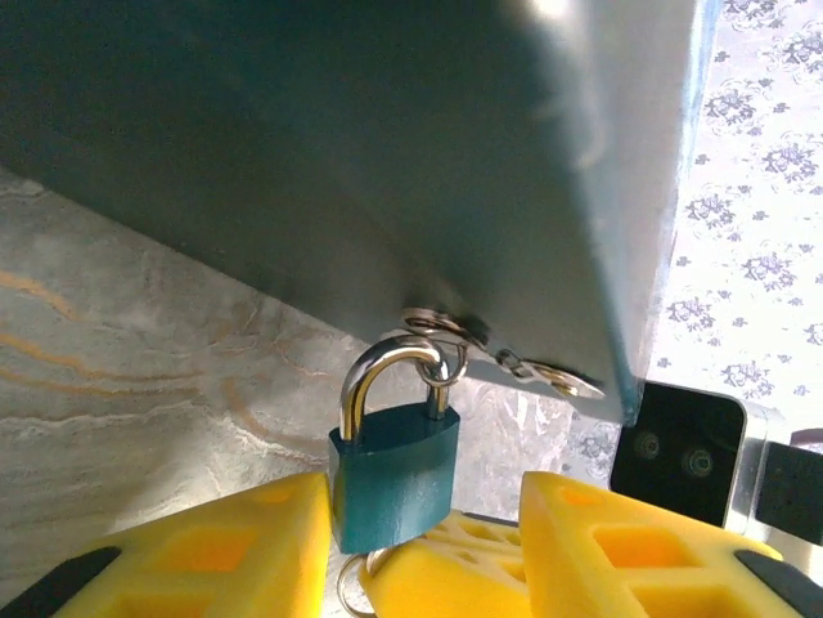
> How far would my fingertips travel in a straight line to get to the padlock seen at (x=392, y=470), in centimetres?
1.0 centimetres.
